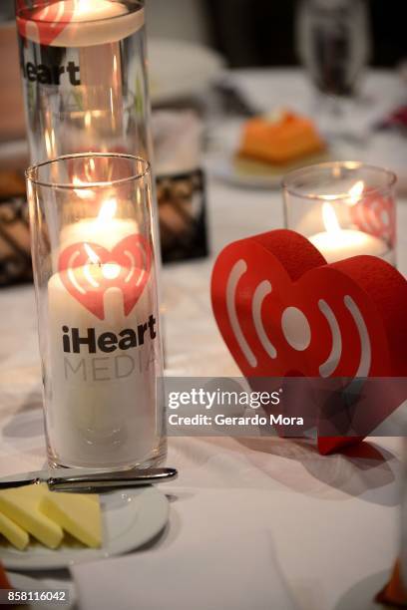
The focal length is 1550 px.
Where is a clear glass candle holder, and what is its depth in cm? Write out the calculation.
Position in the image: (98, 312)
Edges: (89, 153), (110, 467)
Span in the image = sqrt((110 - 89)^2 + (467 - 153)^2) = 315 px
Physical span ≈ 23.3 cm
Depth = focal length * physical span / span in the image = 1550 * 23.3 / 315 = 114.7 cm
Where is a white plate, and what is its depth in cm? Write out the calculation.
Position in the image: (180, 69)
Edges: (150, 74), (223, 63)
Span in the image = sqrt((223 - 150)^2 + (74 - 63)^2) = 74 px
Physical span ≈ 10.0 cm
Depth = focal length * physical span / span in the image = 1550 * 10.0 / 74 = 209.5 cm
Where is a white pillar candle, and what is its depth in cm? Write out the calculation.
Position in the image: (103, 361)
Edges: (97, 219), (105, 466)
Span in the image = sqrt((105 - 97)^2 + (466 - 219)^2) = 247 px
Physical span ≈ 18.4 cm
Depth = focal length * physical span / span in the image = 1550 * 18.4 / 247 = 115.5 cm
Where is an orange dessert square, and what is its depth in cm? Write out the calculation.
Position in the image: (279, 139)
Edges: (241, 141), (319, 137)
Span in the image = sqrt((319 - 241)^2 + (141 - 137)^2) = 78 px
Physical span ≈ 9.4 cm
Depth = focal length * physical span / span in the image = 1550 * 9.4 / 78 = 186.8 cm
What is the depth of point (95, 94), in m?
1.30
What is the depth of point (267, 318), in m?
1.22
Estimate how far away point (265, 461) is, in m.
1.19
